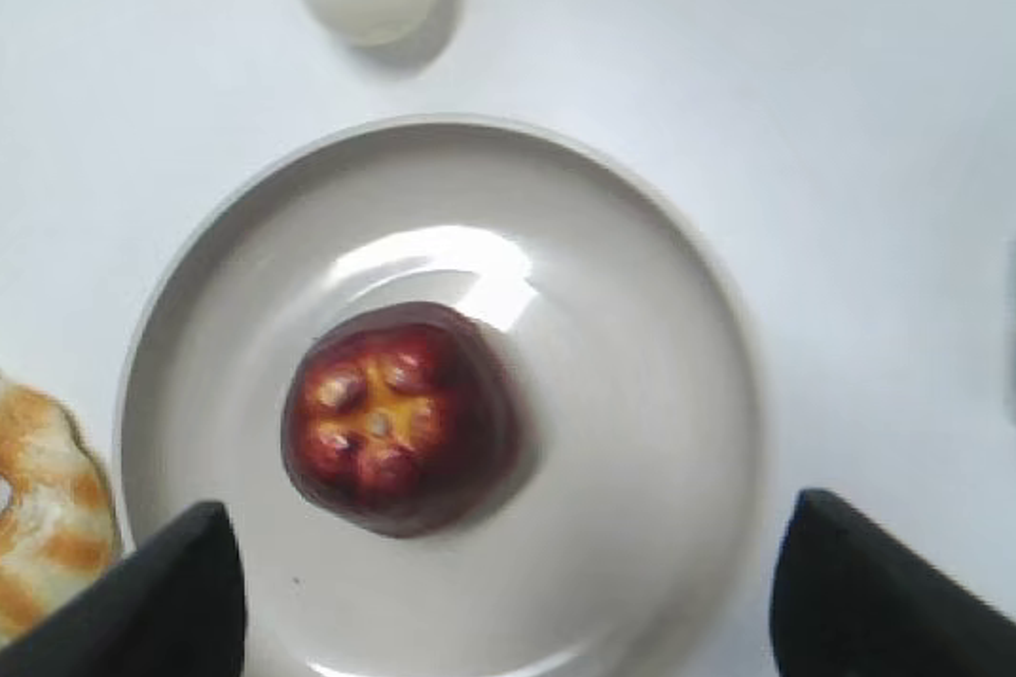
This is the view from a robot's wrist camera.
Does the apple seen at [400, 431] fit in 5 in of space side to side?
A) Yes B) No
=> A) Yes
